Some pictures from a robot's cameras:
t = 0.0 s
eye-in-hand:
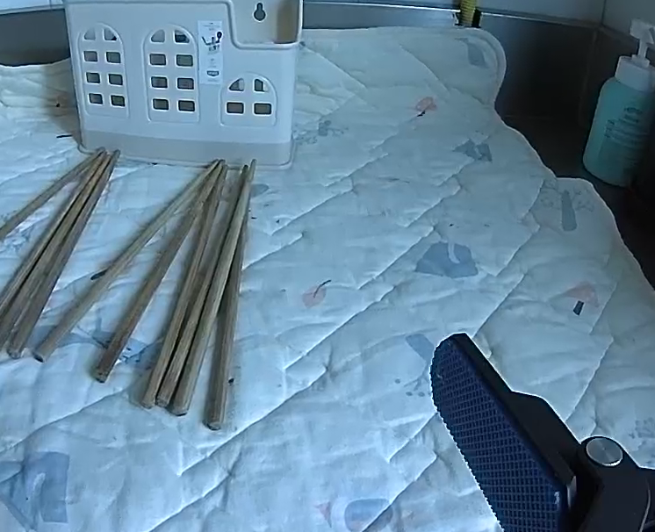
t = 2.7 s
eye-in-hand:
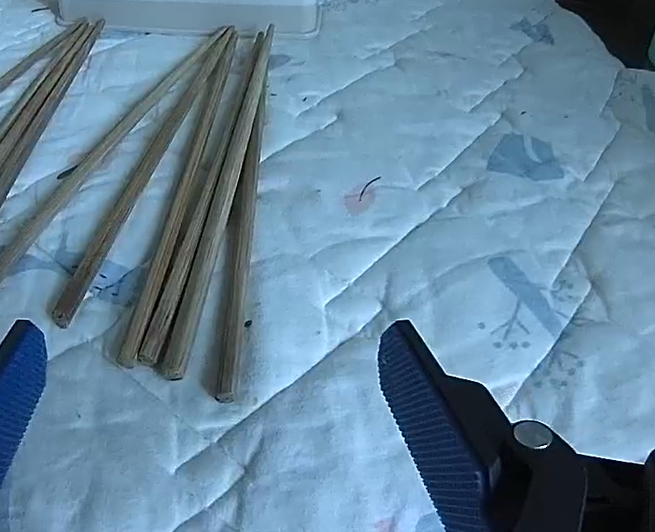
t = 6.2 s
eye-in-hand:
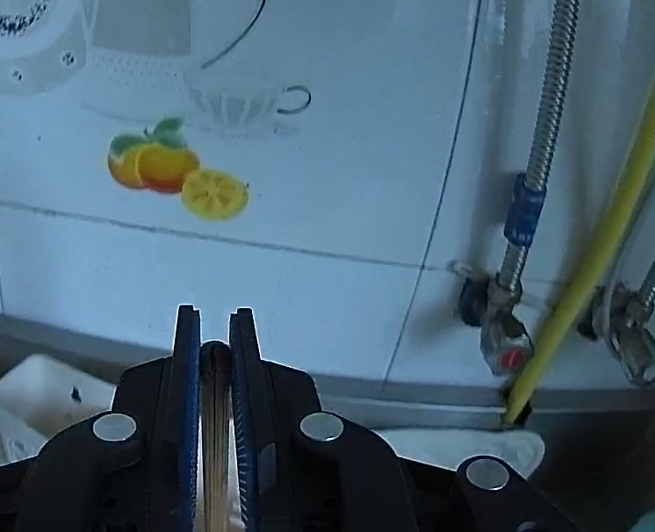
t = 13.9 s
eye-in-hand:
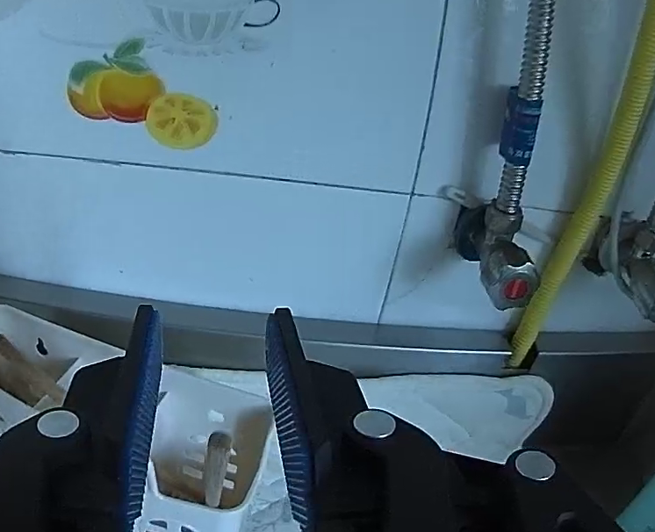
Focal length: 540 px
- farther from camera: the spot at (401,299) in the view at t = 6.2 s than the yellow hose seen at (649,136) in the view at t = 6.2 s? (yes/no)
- Yes
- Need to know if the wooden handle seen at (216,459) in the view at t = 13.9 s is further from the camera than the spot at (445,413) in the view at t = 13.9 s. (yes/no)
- No
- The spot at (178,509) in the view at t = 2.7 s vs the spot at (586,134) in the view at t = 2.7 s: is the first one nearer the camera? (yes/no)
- Yes
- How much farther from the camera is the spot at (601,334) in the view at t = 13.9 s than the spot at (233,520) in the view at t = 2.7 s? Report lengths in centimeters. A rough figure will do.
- 29 centimeters
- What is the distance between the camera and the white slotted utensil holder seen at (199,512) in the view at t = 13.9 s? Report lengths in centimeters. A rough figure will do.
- 26 centimeters
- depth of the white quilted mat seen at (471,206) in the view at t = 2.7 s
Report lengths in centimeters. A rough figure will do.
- 24 centimeters
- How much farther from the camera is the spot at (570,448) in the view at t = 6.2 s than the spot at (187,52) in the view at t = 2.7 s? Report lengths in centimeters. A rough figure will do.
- 16 centimeters
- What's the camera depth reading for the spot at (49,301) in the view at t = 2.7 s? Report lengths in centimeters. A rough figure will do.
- 18 centimeters
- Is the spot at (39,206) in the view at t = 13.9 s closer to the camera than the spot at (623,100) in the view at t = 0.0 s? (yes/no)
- Yes
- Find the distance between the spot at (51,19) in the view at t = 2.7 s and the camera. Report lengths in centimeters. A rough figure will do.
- 33 centimeters
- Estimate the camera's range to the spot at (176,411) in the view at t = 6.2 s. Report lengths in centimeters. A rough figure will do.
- 8 centimeters
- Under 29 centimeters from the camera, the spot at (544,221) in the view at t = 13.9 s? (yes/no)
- No
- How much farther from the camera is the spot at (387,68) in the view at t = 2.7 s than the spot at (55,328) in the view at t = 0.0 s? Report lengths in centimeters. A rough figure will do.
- 4 centimeters
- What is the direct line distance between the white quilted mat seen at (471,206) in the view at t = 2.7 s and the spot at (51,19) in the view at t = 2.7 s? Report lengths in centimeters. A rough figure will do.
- 32 centimeters
